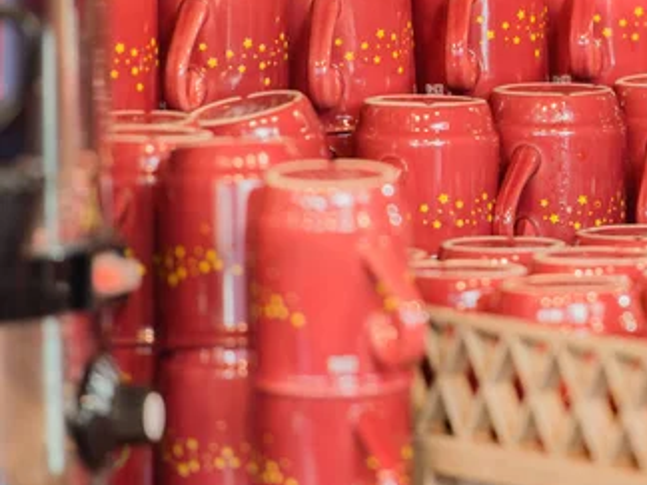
Input: For this image, is the mug handle seen at <406, 310> less than 5 m away from the camera? (Y/N)
Output: Y
Input: What's the camera depth reading for the spot at <414, 54>, in meters? Number only.
Output: 2.48
Input: Work out whether the spot at <286, 224> or the spot at <548, 224> is the more distant one.
Output: spot at <548, 224>
